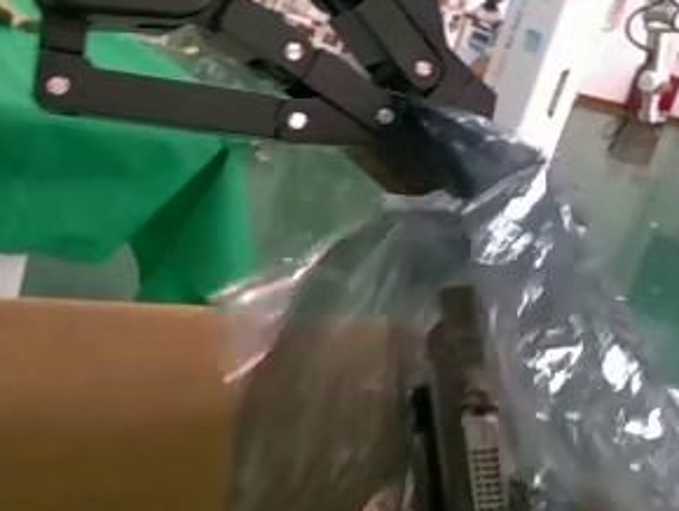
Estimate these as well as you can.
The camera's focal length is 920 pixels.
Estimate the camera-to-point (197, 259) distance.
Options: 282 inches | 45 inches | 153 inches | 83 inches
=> 45 inches
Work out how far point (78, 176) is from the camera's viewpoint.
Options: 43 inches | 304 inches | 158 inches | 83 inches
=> 43 inches
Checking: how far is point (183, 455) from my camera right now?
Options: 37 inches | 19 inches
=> 19 inches
